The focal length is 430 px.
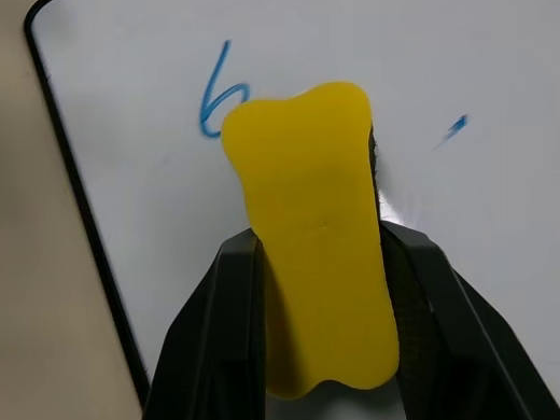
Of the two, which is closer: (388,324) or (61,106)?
(388,324)

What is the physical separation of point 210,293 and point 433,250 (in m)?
0.042

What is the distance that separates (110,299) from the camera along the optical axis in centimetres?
12.8

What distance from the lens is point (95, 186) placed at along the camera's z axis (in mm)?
137

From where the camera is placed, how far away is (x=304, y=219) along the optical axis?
8.9 centimetres

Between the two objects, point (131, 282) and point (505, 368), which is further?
point (131, 282)

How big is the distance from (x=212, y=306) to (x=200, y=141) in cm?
7.3

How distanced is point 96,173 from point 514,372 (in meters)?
0.127

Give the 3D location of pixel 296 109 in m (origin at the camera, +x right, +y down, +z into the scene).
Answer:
(0.004, -0.022, 0.094)

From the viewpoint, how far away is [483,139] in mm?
111

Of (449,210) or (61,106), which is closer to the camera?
(449,210)

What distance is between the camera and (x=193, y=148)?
0.131 meters

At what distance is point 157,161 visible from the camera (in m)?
0.134

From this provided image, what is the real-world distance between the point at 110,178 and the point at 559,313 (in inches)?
5.10

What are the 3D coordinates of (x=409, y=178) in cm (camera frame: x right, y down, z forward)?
(3.4, -0.8, 11.3)

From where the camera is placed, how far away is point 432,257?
3.07 inches

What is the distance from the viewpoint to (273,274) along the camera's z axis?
3.45 inches
